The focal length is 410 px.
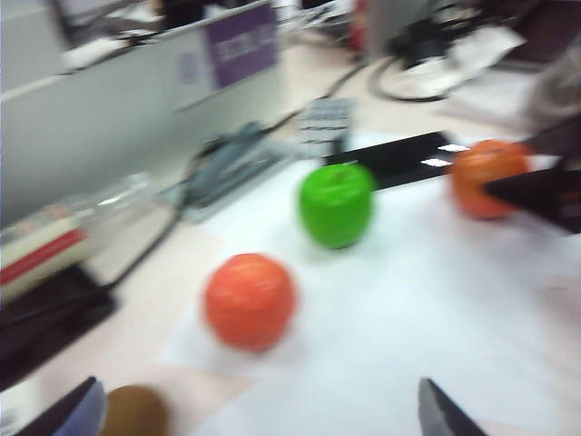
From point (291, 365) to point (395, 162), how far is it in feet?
0.924

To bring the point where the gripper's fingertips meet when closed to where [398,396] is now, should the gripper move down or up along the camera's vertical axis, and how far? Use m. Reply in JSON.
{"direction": "down", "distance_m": 0.089}

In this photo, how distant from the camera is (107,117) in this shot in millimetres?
458

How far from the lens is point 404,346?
0.326 m

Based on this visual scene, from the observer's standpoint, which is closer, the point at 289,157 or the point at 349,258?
the point at 349,258

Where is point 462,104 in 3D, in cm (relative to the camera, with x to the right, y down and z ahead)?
(23.6, -16.6, 59.6)

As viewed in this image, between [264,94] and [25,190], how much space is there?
0.331 m

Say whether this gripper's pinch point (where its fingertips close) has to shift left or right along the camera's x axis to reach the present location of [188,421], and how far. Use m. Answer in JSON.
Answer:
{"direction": "left", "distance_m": 0.070}

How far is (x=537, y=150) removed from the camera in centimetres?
39.4

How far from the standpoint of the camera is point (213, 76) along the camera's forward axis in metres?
0.529

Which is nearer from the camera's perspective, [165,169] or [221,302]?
[221,302]

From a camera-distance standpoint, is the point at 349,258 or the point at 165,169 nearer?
the point at 349,258

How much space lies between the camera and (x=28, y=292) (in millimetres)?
404

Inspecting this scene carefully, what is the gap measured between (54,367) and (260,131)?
329mm

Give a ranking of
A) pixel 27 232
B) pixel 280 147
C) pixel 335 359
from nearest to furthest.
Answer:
pixel 335 359
pixel 27 232
pixel 280 147

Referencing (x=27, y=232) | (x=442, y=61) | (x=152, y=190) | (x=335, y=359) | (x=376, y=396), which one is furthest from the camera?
(x=442, y=61)

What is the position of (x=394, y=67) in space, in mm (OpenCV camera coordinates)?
(174, -274, 748)

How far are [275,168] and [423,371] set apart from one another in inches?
12.40

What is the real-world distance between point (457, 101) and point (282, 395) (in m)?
0.489

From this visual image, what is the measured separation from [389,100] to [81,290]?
1.652 feet

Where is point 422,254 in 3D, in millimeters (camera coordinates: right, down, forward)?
(119, 34, 396)

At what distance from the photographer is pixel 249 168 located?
20.61 inches

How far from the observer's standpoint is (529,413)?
0.911ft

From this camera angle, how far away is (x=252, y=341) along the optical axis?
1.004ft

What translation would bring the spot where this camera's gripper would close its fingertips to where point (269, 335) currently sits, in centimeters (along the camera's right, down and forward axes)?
(-1.2, 4.9, 21.2)

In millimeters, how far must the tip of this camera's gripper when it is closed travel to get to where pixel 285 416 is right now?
225

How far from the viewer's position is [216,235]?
45.5 cm
